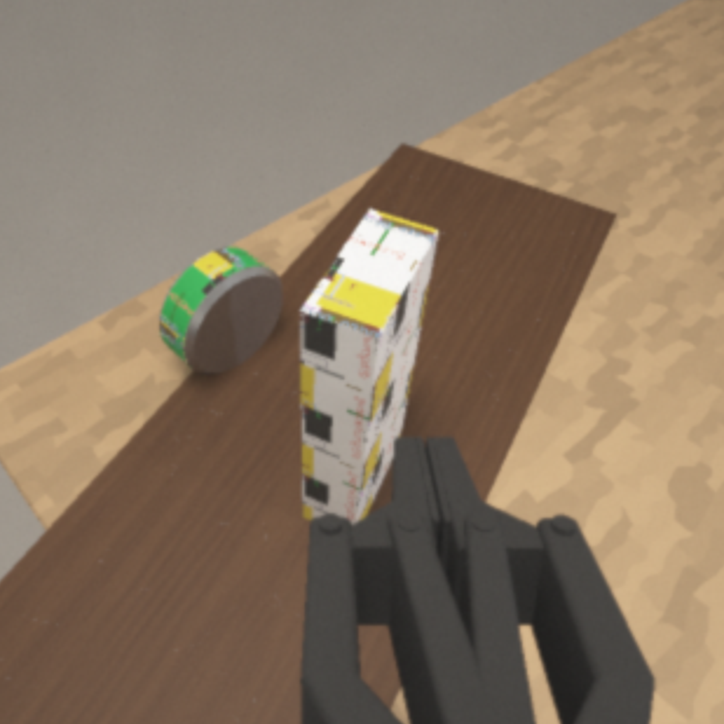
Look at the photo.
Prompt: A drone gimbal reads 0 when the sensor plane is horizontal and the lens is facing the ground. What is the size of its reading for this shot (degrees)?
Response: 39 deg.

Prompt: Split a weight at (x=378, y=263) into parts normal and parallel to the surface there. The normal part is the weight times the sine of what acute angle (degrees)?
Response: 90 deg.

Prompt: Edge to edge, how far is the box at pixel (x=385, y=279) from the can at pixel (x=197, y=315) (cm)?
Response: 8.9 centimetres.

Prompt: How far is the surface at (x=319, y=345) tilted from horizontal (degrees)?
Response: 90 deg.

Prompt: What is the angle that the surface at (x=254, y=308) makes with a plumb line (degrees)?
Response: 0 deg.

